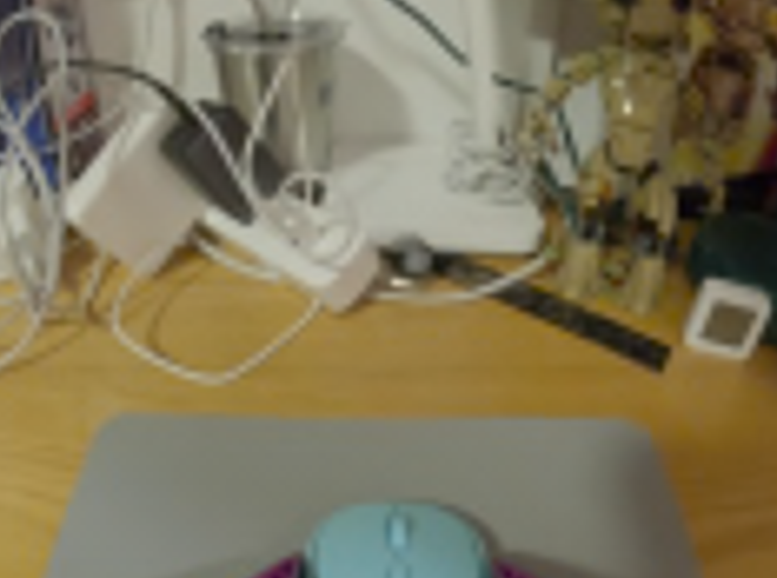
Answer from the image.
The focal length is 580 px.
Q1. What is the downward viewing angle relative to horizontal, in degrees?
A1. 37 deg

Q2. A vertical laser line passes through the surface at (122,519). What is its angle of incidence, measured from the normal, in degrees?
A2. 1 deg

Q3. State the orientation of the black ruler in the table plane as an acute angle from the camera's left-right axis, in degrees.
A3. 35 deg

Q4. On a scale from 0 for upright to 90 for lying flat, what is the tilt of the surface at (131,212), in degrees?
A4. 1 deg

